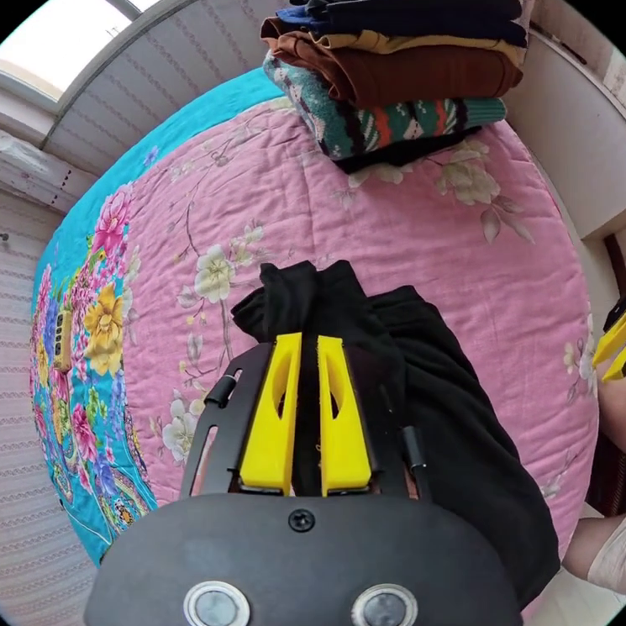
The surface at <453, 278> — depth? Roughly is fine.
about 0.29 metres
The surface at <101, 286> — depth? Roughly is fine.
about 0.51 metres
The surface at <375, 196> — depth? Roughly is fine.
about 0.33 metres
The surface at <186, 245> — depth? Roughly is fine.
about 0.42 metres
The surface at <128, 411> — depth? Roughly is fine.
about 0.41 metres
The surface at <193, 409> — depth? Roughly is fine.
about 0.36 metres
